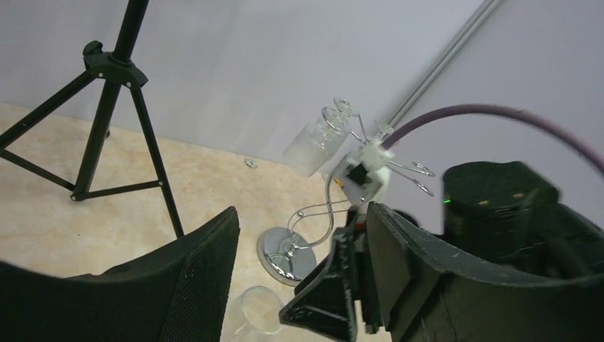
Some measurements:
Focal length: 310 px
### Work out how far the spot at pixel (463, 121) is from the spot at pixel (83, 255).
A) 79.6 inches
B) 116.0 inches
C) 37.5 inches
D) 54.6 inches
C) 37.5 inches

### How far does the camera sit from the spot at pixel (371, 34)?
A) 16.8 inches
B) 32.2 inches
B) 32.2 inches

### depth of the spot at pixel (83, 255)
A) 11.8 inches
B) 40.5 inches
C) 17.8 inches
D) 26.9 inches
C) 17.8 inches

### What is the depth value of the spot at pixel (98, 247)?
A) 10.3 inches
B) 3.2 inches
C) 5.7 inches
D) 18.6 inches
D) 18.6 inches

